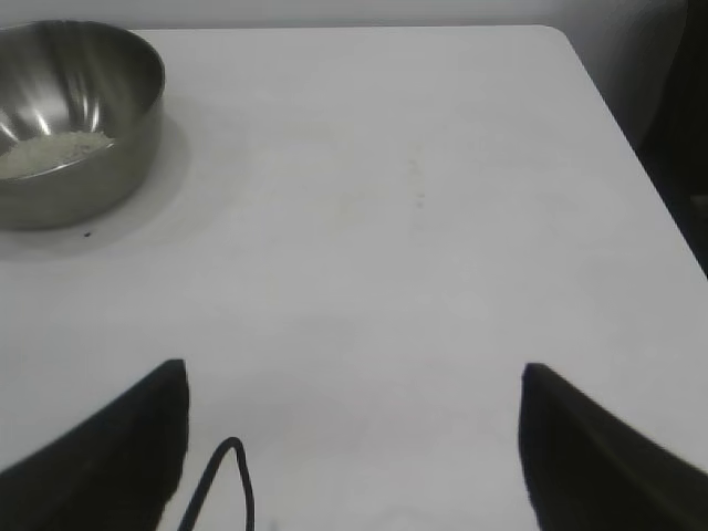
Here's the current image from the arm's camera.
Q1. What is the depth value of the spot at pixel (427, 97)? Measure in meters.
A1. 0.580 m

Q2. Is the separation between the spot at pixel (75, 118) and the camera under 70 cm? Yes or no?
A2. yes

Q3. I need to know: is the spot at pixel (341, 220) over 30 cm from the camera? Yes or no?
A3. yes

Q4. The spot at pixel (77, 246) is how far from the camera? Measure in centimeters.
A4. 44.5 cm

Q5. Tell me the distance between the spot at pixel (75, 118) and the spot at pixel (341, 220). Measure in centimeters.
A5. 27.2 cm

